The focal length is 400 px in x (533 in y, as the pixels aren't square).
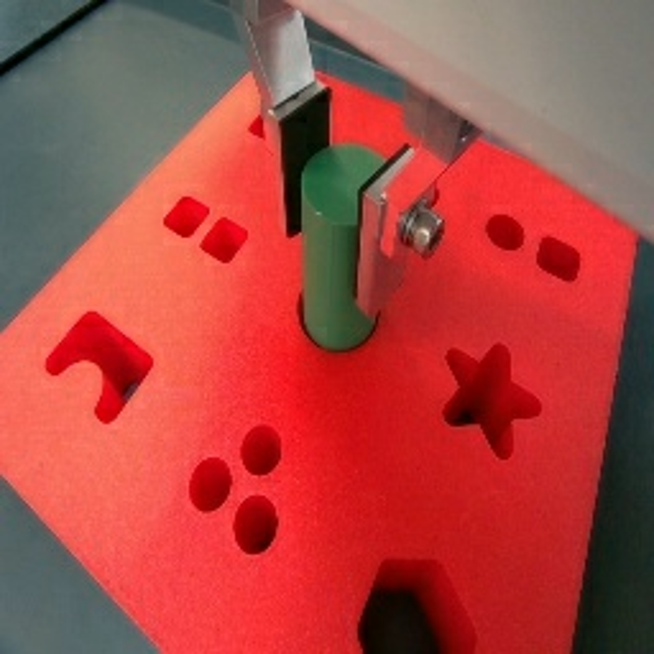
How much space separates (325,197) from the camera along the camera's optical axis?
0.131 metres

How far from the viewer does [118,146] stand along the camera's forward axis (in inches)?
12.24

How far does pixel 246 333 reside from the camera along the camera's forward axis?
0.556 ft

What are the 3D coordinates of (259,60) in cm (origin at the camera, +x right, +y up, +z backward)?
(-1.8, 6.1, -12.0)

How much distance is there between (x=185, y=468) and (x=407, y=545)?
8.1 centimetres

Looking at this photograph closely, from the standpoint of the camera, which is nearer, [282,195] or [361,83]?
[282,195]

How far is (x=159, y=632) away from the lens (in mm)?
122

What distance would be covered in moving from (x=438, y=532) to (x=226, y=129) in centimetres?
19.4

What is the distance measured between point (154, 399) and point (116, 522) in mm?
36

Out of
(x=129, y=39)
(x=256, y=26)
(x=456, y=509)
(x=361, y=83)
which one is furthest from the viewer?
(x=129, y=39)

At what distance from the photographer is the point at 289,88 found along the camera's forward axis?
128 millimetres

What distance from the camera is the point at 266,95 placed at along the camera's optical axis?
12.7cm

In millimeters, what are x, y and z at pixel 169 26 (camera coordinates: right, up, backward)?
(-149, 224, -393)

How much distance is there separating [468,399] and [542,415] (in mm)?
35

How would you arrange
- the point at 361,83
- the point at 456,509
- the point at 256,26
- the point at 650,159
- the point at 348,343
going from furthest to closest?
the point at 361,83
the point at 348,343
the point at 456,509
the point at 256,26
the point at 650,159

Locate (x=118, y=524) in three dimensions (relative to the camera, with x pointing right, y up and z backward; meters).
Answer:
(-0.069, -0.051, -0.136)

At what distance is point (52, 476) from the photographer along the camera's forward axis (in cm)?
14.4

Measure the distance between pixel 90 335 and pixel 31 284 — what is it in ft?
0.351

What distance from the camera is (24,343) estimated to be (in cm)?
17.0

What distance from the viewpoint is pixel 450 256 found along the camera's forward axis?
0.186 meters

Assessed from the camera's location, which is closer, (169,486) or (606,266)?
(169,486)

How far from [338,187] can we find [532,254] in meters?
0.108

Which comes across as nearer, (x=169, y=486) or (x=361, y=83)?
(x=169, y=486)
